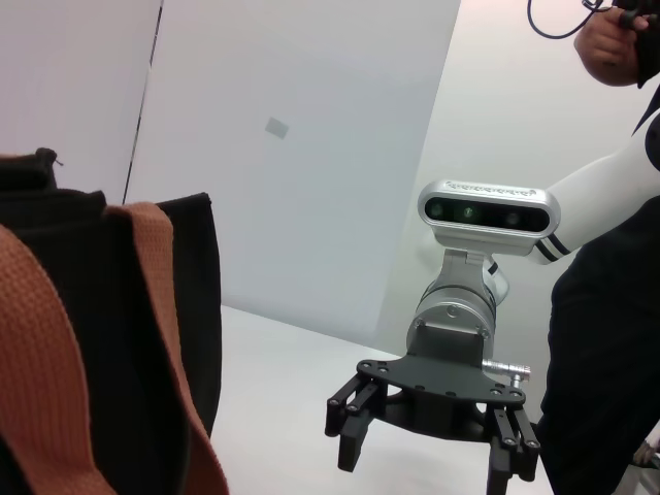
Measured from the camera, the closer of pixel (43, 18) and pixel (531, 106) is pixel (43, 18).
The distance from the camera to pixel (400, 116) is 85 cm.
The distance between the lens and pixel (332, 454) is 53 cm.
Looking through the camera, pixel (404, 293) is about 164 cm away.
